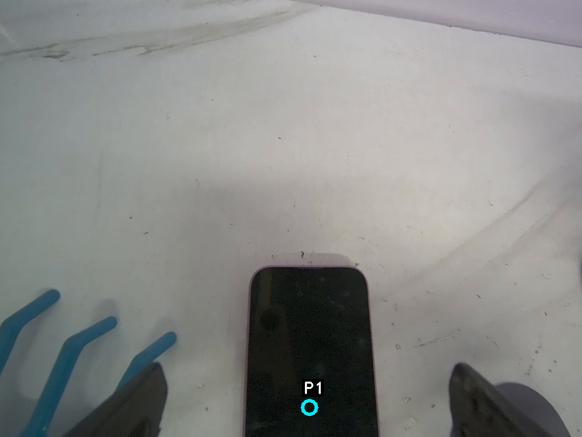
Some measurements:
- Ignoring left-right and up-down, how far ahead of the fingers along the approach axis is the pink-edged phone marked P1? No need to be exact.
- approx. 3 centimetres
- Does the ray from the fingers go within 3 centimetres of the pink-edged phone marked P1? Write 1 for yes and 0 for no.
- 0
